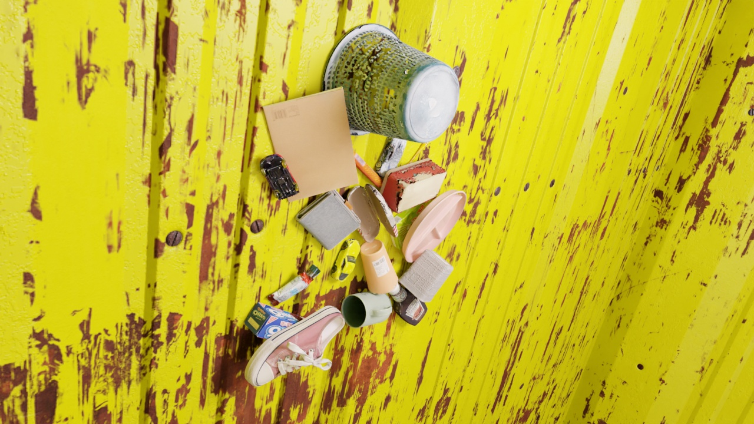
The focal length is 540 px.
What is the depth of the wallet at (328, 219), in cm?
115.7
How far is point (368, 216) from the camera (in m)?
1.182
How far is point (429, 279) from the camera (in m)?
1.381
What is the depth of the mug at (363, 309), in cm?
133.0
